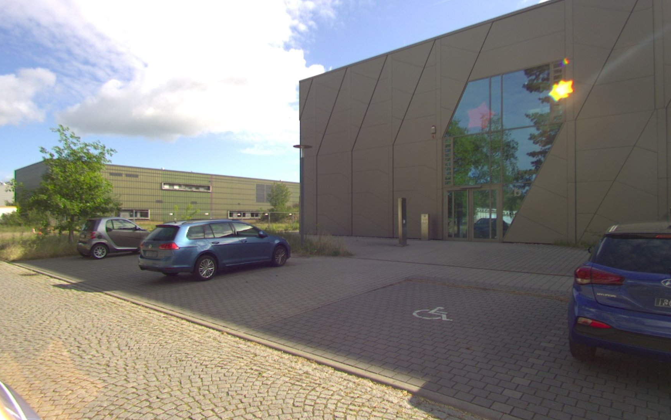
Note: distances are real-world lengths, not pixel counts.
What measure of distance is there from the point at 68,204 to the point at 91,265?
515cm

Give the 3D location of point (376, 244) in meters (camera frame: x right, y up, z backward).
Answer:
(1.92, -1.56, -18.05)

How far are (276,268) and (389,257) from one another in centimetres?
410

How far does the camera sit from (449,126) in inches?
748

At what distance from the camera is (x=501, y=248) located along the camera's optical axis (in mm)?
15142

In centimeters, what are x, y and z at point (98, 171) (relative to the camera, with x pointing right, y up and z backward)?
(-1097, 173, -1736)

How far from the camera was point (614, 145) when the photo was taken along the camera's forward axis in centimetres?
1495

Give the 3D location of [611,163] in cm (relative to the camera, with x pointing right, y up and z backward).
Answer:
(1044, 169, -1503)

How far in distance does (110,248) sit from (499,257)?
46.3 ft

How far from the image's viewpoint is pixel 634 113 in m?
14.6

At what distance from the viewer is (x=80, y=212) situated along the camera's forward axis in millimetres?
17643

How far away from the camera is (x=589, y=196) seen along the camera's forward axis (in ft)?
50.6

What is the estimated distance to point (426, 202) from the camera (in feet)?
64.4

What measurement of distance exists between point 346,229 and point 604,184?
12.4 m

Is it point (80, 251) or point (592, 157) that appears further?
point (592, 157)

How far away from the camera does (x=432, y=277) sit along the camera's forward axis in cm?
921

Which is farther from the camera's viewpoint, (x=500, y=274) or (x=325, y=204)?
(x=325, y=204)

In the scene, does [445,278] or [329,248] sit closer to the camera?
[445,278]

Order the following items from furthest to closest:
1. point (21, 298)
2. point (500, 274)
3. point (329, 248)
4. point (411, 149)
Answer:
1. point (411, 149)
2. point (329, 248)
3. point (500, 274)
4. point (21, 298)

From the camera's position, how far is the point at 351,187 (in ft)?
73.8

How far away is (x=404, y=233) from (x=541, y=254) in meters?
5.33

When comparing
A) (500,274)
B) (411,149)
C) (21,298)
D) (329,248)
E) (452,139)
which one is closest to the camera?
(21,298)

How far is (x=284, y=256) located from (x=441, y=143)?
36.5ft
